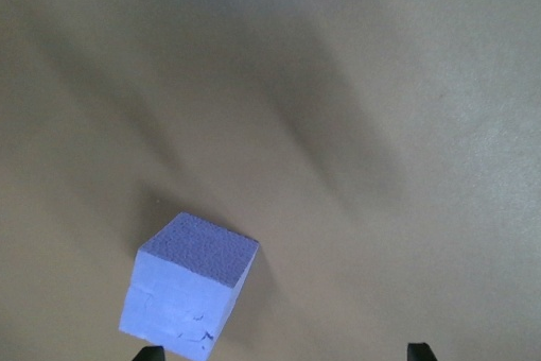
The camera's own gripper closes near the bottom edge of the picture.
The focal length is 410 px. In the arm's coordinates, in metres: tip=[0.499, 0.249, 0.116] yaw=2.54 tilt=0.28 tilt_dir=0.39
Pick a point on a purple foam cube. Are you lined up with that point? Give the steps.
Purple foam cube: pixel (190, 285)
Spot straight below the gripper: (323, 228)
Gap right in the image ≈ -0.070 m
Gap up in the image ≈ -0.014 m
Image right, in the arm's axes = (cos(yaw), sin(yaw)) = (cos(2.54), sin(2.54)) = (-0.824, 0.566)
Image up, in the arm's axes = (-sin(yaw), cos(yaw)) = (-0.566, -0.824)
Move = gap right × image right + gap up × image up = -0.070 × (-0.824, 0.566) + (-0.014) × (-0.566, -0.824) = (0.066, -0.028) m
Goal = tip + move = (0.499, 0.249) + (0.066, -0.028) = (0.565, 0.221) m
Length of the move = √(0.066² + (-0.028)²) = 0.072 m
Lined up (within 0.02 m)? 0.072 ≥ 0.02, so no
